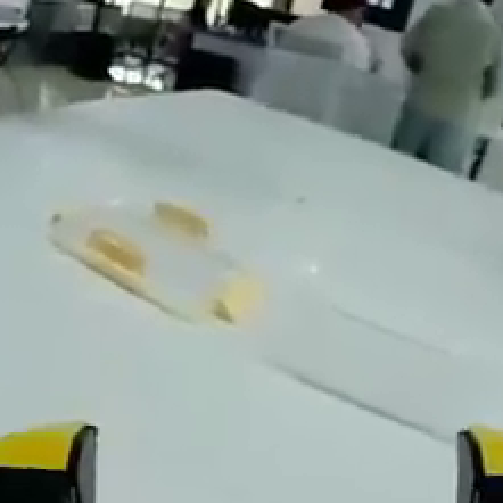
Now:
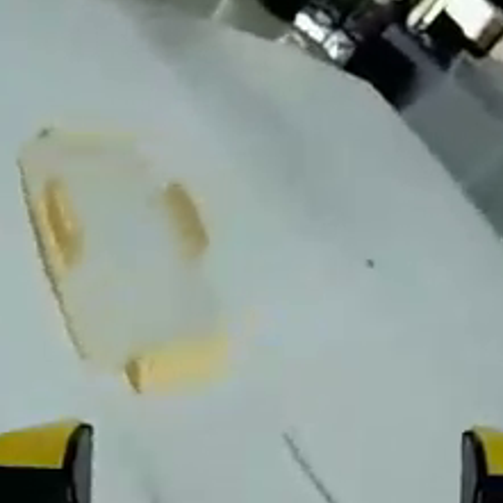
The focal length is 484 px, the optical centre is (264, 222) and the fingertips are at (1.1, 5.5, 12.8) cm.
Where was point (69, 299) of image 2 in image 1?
[152, 291]
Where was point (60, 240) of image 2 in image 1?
[125, 263]
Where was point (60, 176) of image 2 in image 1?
[96, 228]
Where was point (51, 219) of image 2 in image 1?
[109, 255]
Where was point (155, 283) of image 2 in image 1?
[192, 263]
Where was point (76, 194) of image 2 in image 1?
[118, 230]
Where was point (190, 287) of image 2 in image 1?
[213, 257]
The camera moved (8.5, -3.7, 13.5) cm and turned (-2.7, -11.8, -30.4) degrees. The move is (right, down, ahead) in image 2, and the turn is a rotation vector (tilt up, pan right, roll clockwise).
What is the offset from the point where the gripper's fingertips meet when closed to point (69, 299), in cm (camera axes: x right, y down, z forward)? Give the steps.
Match in image 1: (152, 291)
Lens distortion: large, but it mostly cancels out here
Corrected for the turn = (152, 291) rotated by (2.7, 11.8, 30.4) degrees = (237, 229)
Parallax in x = 237 - 69 = 168 px
Pixels from centre = 237 - 264 = -27 px
Depth = (focal length · move right - pixels from centre · move ahead) / parallax = (484 · 8.5 - (-27) · 13.5) / 168 = (4114 - (-364.5)) / 168 = 4478.5 / 168 = 26.7 cm
Right of the camera ≈ -11.5 cm
Down from the camera ≈ 4.5 cm
Offset = (right, down, depth) - fingertips = (-11.5, 4.5, 26.7) - (1.1, 5.5, 12.8) = (-12.6, -1.0, 13.9) cm
Would the fingertips close on that exact spot? no
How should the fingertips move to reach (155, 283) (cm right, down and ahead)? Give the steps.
Match in image 1: (192, 263)
Lens distortion: small
Corrected for the turn = (192, 263) rotated by (2.7, 11.8, 30.4) degrees = (283, 225)
Parallax in x = 283 - 155 = 128 px
Pixels from centre = 283 - 264 = 19 px
Depth = (focal length · move right - pixels from centre · move ahead) / parallax = (484 · 8.5 - 19 · 13.5) / 128 = (4114 - 256.5) / 128 = 3857.5 / 128 = 30.1 cm
Right of the camera ≈ -6.9 cm
Down from the camera ≈ 3.9 cm
Offset = (right, down, depth) - fingertips = (-6.9, 3.9, 30.1) - (1.1, 5.5, 12.8) = (-8.0, -1.6, 17.3) cm
Would the fingertips close on that exact spot? no
